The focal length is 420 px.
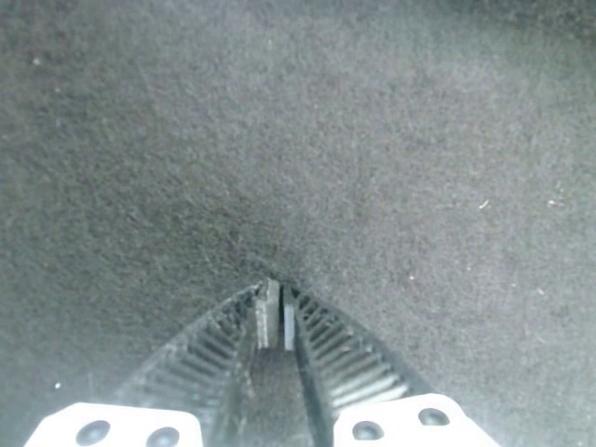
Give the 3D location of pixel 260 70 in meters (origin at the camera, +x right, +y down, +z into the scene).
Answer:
(-0.009, -0.039, 0.113)

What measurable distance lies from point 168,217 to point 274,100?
44 mm

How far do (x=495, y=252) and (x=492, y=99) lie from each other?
0.043 metres

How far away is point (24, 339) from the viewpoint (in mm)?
126

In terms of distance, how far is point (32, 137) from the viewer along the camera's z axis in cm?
11.6

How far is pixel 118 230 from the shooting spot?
0.121 metres

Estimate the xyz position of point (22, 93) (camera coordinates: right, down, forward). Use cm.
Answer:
(-7.3, -3.3, 11.4)

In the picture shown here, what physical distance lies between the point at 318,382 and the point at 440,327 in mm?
54

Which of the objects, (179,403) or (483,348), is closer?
(179,403)

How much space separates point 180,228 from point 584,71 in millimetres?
120

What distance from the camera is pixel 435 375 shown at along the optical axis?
0.423ft

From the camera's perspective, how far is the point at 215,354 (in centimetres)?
9.7

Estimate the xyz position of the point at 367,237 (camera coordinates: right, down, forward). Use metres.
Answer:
(0.021, 0.006, 0.122)

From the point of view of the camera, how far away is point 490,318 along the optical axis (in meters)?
0.126

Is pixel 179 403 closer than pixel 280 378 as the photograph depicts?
Yes

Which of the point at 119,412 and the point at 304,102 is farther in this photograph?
the point at 304,102

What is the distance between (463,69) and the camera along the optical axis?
0.374 ft

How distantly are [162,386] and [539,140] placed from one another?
11.5cm

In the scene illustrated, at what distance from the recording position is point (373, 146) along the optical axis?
0.385 feet

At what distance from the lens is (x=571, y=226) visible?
12.2 centimetres

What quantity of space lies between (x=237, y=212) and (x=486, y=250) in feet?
0.237
